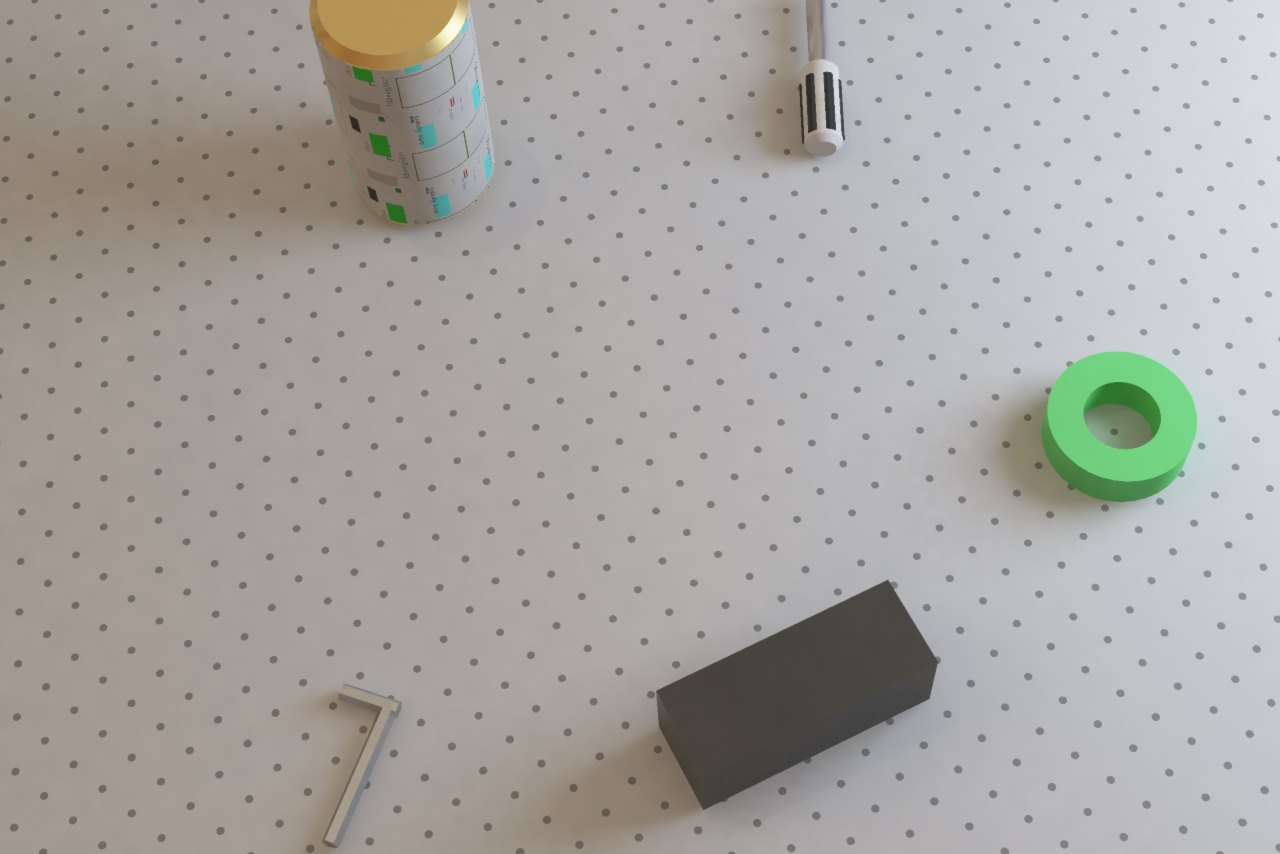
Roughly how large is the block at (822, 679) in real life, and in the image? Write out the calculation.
Real size ≈ 10.6 cm
Endpoints: (673, 753), (919, 632)
Size in pixels = √((919 - 673)² + (753 - 632)²) = 274 px
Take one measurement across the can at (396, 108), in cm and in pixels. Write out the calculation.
Real size ≈ 6.4 cm
Endpoints: (336, 118), (484, 94)
Size in pixels = √((484 - 336)² + (118 - 94)²) = 150 px
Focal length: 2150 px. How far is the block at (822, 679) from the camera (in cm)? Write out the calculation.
Distance from the camera = focal length × real size / size in pixels = 2150 × 10.6 / 274 = 83.2 cm
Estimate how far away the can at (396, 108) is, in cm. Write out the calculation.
Distance from the camera = focal length × real size / size in pixels = 2150 × 6.4 / 150 = 91.7 cm
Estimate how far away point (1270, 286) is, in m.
0.944
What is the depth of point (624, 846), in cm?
83.5
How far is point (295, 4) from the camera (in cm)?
103.8
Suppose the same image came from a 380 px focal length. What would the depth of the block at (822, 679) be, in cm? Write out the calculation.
Distance from the camera = focal length × real size / size in pixels = 380 × 10.6 / 274 = 14.7 cm
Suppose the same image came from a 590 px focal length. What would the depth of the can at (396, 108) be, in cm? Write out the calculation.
Distance from the camera = focal length × real size / size in pixels = 590 × 6.4 / 150 = 25.2 cm
